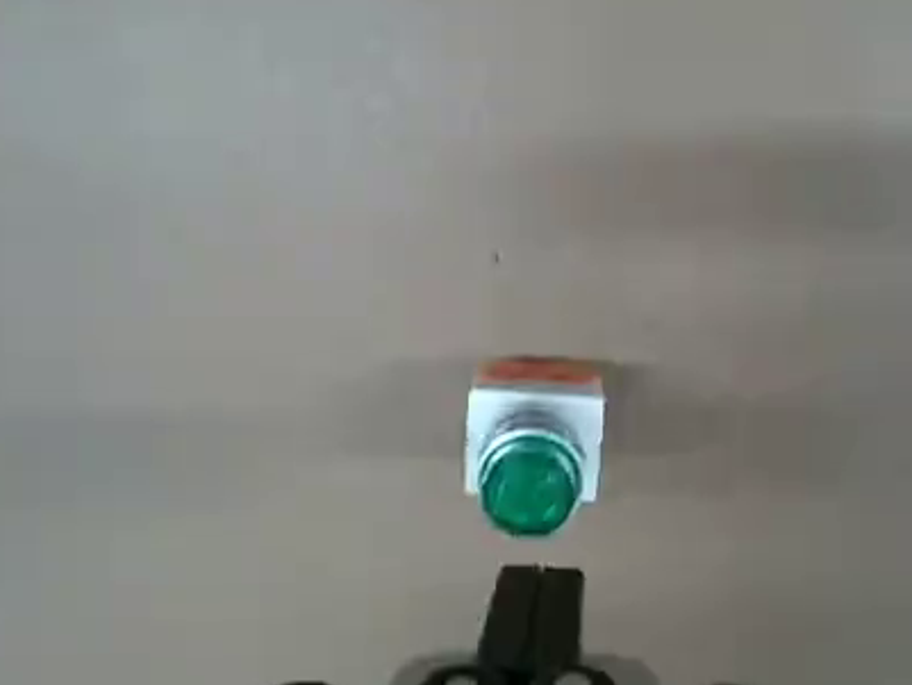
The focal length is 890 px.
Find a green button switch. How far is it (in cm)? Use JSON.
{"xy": [533, 469], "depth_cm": 21.2}
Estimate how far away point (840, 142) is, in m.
0.269
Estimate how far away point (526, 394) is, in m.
0.240
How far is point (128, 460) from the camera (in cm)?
28.2
